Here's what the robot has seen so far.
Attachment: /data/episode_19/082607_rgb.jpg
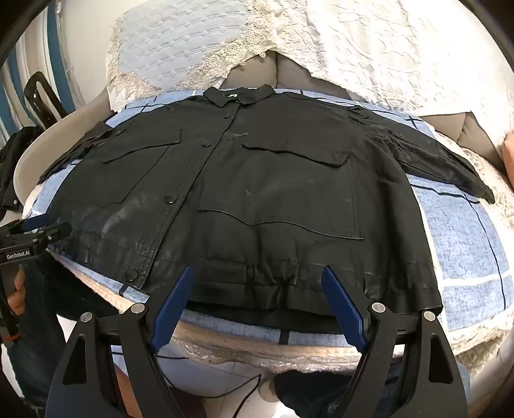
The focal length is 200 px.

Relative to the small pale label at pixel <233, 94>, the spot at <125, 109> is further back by 9.1 centimetres.
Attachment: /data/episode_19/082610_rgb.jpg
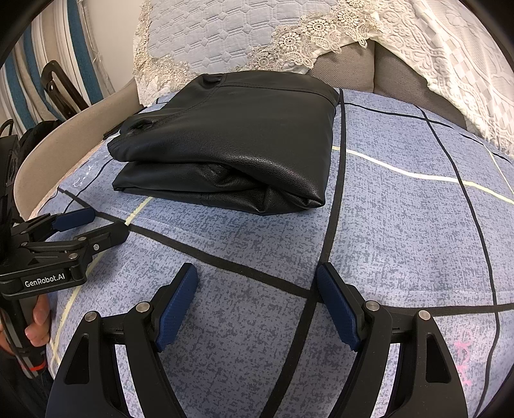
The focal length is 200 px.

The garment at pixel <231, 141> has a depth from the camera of 12.3 centimetres.
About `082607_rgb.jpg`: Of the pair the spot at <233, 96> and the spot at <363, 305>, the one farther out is the spot at <233, 96>.
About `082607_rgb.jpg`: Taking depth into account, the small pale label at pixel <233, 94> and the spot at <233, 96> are 2.5 centimetres apart.
